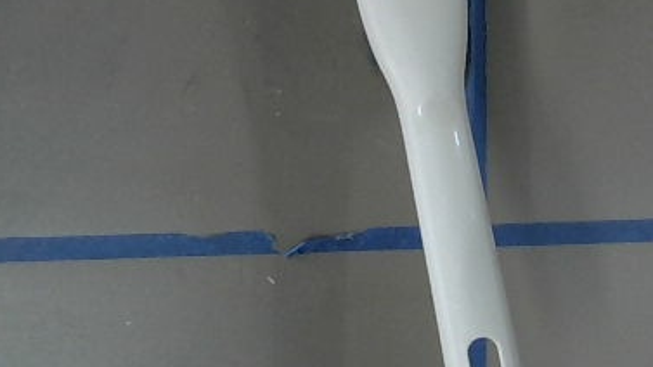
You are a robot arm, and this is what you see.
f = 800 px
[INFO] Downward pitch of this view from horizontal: 82 degrees
